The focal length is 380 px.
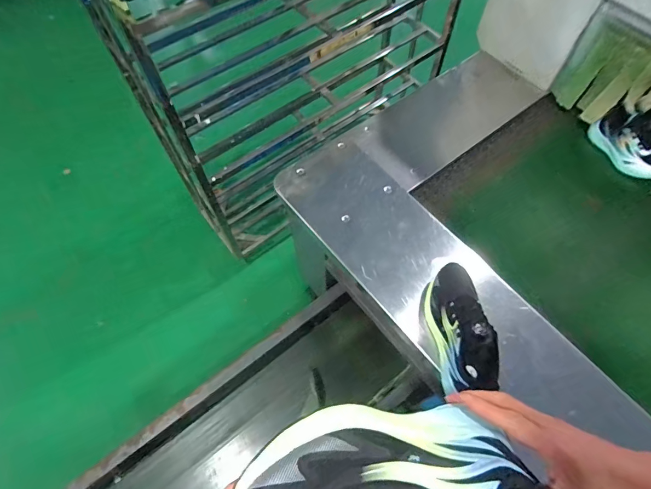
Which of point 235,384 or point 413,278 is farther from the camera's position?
point 235,384

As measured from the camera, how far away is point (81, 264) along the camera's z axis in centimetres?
168.3

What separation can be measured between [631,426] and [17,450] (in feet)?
6.493

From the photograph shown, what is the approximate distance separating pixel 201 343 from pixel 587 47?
1.729 m

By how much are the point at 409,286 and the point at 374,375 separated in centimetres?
65.3

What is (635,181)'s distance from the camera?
3.243 feet

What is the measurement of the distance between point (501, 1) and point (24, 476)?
7.490ft

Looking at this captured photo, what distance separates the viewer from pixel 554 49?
0.947 meters

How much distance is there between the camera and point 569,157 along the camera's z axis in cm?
112.2

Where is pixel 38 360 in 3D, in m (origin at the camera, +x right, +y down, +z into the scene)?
(-1.145, 0.466, 1.569)

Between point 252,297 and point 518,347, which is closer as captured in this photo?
point 518,347

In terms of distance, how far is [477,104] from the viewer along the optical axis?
1.123 m

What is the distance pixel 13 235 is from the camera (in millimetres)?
1654

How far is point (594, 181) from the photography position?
1.099 m

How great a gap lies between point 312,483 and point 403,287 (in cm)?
55.3

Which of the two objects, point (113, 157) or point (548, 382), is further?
point (113, 157)

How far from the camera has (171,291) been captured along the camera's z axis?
1.759 metres

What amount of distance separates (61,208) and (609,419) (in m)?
2.044

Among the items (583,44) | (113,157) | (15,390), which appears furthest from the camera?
(113,157)

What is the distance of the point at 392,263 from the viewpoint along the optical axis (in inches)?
32.21

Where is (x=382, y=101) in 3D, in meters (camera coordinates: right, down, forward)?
(0.245, -0.603, 1.615)

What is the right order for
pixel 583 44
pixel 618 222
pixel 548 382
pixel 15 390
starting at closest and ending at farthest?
1. pixel 548 382
2. pixel 583 44
3. pixel 618 222
4. pixel 15 390

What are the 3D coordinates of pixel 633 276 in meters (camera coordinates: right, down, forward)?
(0.950, 0.098, 1.152)
